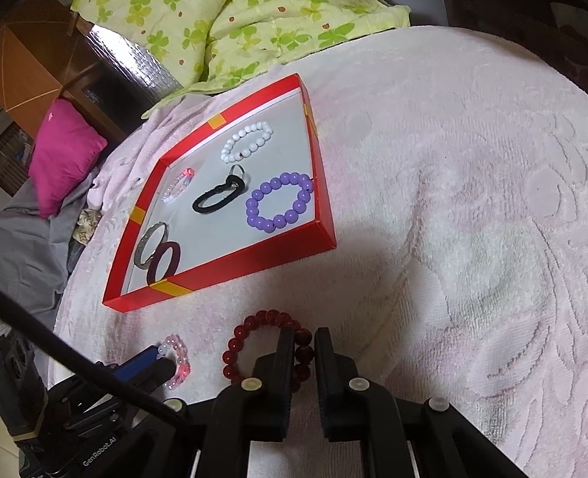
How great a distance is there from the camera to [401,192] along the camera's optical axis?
0.537 feet

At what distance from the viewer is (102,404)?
11.5cm

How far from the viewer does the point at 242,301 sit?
17.3 centimetres

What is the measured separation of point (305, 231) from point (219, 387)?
116 millimetres

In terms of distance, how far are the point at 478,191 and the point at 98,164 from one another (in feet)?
3.254

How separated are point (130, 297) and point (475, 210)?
293mm

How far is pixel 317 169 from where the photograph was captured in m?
0.174

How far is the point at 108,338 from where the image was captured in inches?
9.76

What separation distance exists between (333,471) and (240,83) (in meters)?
0.701

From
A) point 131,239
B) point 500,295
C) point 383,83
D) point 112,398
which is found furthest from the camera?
point 131,239

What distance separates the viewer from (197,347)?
171 millimetres

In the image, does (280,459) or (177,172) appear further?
(177,172)

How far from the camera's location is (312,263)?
16.3 centimetres

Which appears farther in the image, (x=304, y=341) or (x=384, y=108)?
(x=384, y=108)

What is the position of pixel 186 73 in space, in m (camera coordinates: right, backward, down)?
(-0.364, -0.697, -0.573)

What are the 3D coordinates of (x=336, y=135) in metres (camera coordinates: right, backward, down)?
(0.039, -0.228, -0.098)

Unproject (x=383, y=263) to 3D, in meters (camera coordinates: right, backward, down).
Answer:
(0.051, -0.142, 0.013)

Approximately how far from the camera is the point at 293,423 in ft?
0.359

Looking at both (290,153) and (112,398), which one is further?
(290,153)

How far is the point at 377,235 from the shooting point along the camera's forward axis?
0.153 m

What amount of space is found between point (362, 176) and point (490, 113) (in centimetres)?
14.8

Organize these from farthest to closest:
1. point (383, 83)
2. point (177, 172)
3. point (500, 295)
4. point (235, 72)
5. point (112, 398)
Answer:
point (235, 72) → point (177, 172) → point (383, 83) → point (112, 398) → point (500, 295)

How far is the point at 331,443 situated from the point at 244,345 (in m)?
0.081
